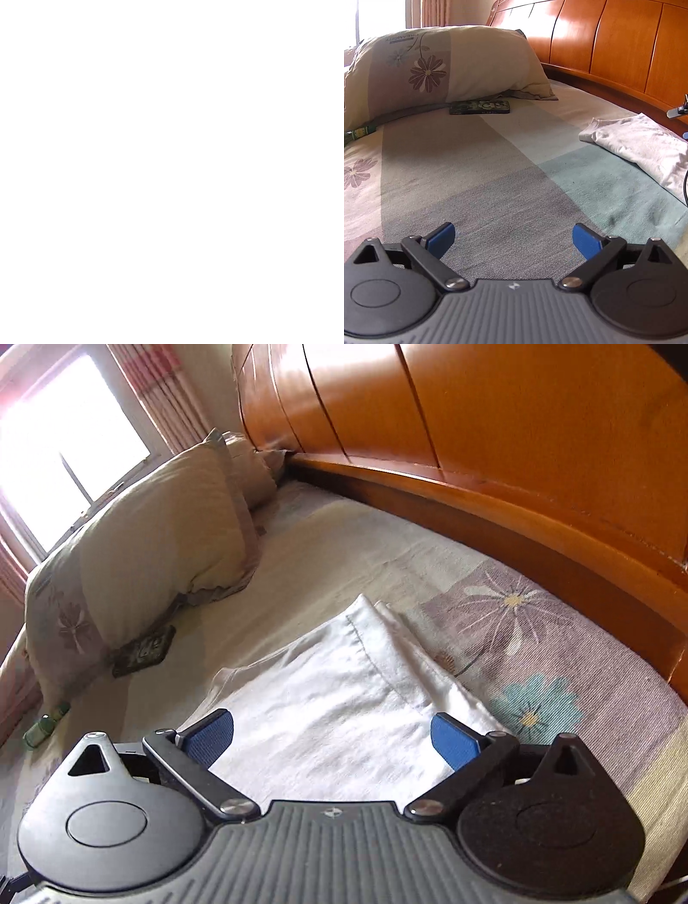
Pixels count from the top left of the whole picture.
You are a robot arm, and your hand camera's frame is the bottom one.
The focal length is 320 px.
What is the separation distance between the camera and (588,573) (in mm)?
167

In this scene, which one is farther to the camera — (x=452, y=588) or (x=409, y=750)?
(x=452, y=588)

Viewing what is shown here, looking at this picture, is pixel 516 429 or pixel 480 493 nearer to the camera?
pixel 516 429

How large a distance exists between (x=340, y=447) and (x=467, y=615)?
40.5cm

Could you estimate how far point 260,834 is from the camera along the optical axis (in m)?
0.050

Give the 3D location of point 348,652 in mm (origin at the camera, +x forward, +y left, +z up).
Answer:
(265, -12, -10)

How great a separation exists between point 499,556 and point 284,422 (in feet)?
2.184

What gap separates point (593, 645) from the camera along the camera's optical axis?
0.167 meters

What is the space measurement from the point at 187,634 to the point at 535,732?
0.475 meters

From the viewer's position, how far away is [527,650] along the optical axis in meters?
0.193

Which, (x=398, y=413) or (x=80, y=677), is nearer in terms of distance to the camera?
(x=398, y=413)

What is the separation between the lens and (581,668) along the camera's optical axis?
16.3 cm

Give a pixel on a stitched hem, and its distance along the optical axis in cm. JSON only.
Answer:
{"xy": [370, 654], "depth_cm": 24.8}

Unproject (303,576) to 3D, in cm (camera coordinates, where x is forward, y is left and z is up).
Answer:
(40.7, 3.7, 8.2)

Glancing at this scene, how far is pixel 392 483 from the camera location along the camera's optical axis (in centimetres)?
34.8

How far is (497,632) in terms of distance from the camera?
0.215 metres

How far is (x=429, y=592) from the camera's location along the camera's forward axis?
0.277 meters

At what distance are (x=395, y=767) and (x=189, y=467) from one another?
622 mm
